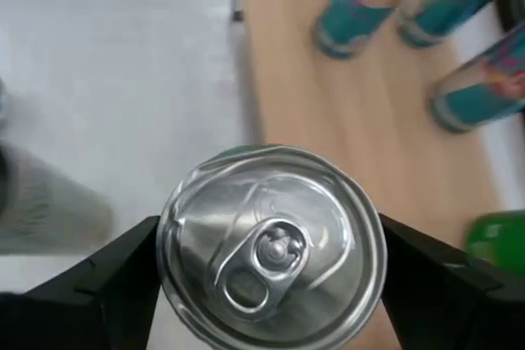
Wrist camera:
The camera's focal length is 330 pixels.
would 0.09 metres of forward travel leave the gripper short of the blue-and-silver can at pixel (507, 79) yes
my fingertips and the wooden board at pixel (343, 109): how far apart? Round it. 0.21 metres
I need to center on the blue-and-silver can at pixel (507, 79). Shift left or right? right
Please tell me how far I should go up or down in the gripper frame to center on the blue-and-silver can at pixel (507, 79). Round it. up: 0.04 metres
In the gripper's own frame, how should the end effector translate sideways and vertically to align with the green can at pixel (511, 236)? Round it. right: 0.18 metres and down: 0.06 metres
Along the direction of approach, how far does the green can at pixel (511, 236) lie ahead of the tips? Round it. 0.10 metres
